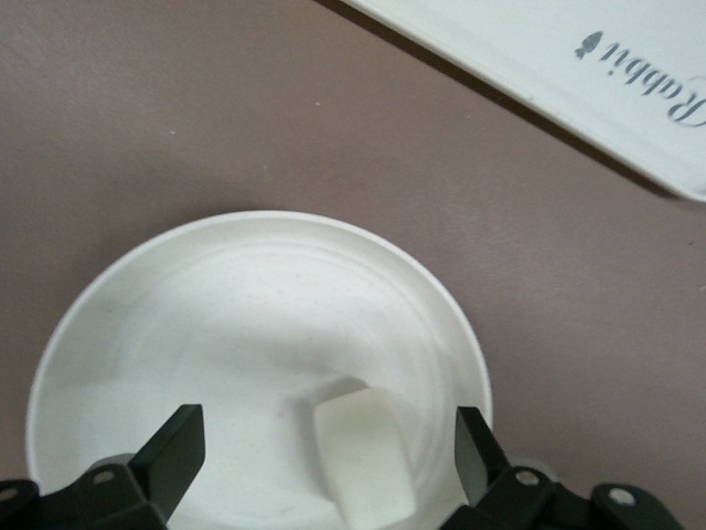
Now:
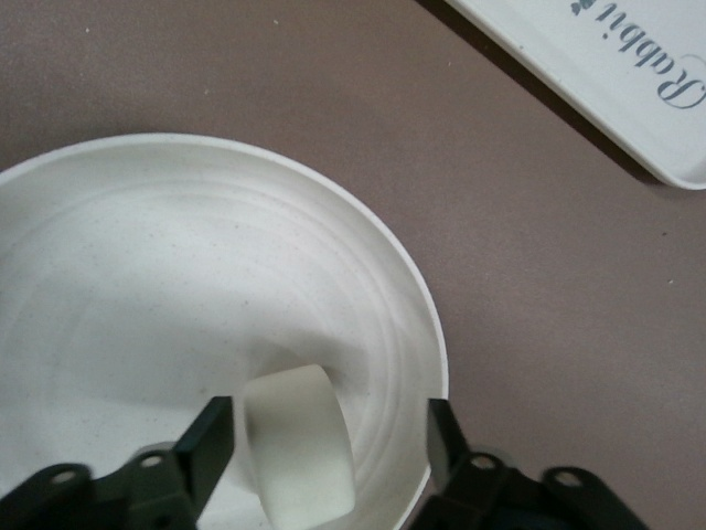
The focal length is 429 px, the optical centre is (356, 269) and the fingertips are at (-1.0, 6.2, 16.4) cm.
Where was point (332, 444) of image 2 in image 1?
[392, 455]
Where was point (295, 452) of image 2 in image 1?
[362, 463]
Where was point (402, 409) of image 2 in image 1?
[451, 422]
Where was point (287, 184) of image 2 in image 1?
[337, 238]
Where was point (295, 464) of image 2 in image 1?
[362, 474]
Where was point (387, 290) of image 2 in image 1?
[430, 319]
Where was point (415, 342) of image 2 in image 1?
[458, 363]
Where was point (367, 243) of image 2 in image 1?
[409, 281]
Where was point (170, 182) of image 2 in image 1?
[243, 246]
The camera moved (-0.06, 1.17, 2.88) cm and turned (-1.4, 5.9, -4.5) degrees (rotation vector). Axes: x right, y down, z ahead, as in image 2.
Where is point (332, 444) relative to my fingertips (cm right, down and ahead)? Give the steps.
Same point in image 1: (392, 455)
Lens distortion: small
Without the rotation = (392, 455) rotated by (1.4, -5.9, 4.5) degrees = (334, 443)
Disparity in x = 334 - 332 = 2 px, too small to triangulate
Depth: about 15.1 cm
Right of the camera = (x - centre x) * depth / focal length = (332 - 356) * 15.1 / 429 = -0.8 cm
Down from the camera = (y - centre y) * depth / focal length = (444 - 269) * 15.1 / 429 = 6.2 cm
From the fingertips = (right, down, depth) - fingertips = (-0.8, 6.2, 15.1) - (-1.0, 6.2, 16.4) = (0.2, 0.0, -1.3) cm
Between the fingers? yes
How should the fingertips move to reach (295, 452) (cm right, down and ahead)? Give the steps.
Same point in image 1: (362, 463)
Lens distortion: small
Without the rotation = (362, 463) rotated by (1.4, -5.9, 4.5) degrees = (303, 450)
Disparity in x = 303 - 295 = 8 px, too small to triangulate
Depth: about 14.7 cm
Right of the camera = (x - centre x) * depth / focal length = (295 - 356) * 14.7 / 429 = -2.1 cm
Down from the camera = (y - centre y) * depth / focal length = (452 - 269) * 14.7 / 429 = 6.3 cm
From the fingertips = (right, down, depth) - fingertips = (-2.1, 6.3, 14.7) - (-1.0, 6.2, 16.4) = (-1.1, 0.1, -1.7) cm
Between the fingers? yes
